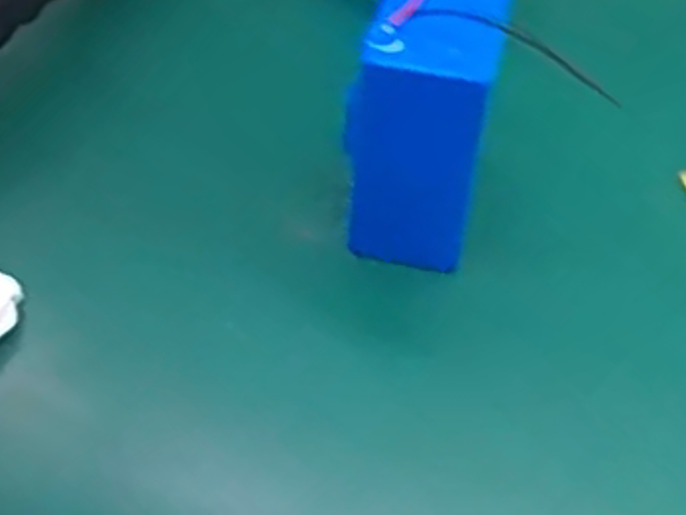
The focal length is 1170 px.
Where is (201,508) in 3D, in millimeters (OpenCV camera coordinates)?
(-76, 134, 615)

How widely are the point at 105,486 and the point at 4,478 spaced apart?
0.05 metres

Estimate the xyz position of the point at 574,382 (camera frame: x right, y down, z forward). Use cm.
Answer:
(13.4, 7.3, 68.1)

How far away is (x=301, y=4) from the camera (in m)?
1.01

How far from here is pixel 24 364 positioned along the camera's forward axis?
669 millimetres

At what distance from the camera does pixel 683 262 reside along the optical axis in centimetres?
76.0

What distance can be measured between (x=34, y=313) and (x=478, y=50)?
0.30m

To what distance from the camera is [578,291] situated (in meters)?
0.72

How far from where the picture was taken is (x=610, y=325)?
0.71 metres

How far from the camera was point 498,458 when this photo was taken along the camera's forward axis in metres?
0.65

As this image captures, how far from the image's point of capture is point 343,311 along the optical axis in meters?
0.72

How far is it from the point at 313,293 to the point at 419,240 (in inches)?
2.89

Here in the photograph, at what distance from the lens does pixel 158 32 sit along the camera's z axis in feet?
3.00

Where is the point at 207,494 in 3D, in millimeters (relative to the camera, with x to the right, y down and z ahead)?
(-73, 128, 621)

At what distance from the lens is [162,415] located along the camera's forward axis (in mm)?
654
